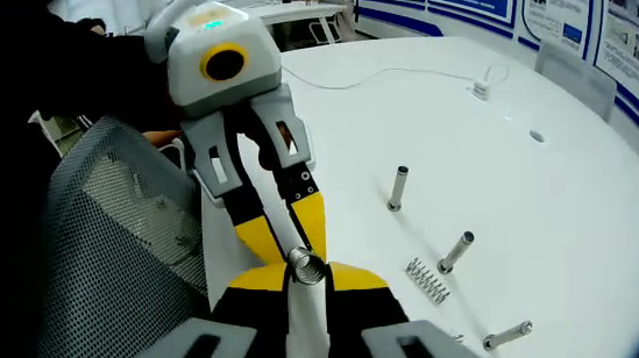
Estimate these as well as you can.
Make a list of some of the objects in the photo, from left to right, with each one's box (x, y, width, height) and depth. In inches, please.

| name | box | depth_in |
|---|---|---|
| white desk | [242, 1, 101, 43] | 75.2 |
| silver metal bolt | [388, 166, 21, 46] | 10.0 |
| silver metal bolt | [438, 231, 37, 43] | 7.4 |

